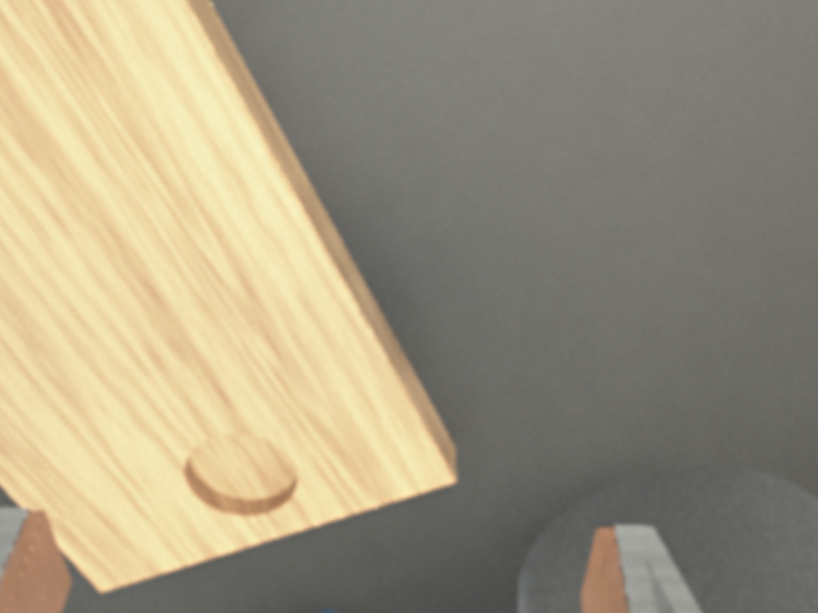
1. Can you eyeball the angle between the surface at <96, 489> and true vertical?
90 degrees
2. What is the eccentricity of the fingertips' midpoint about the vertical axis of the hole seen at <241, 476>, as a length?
6 centimeters
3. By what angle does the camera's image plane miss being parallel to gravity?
56 degrees
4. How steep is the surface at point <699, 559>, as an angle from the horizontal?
88 degrees
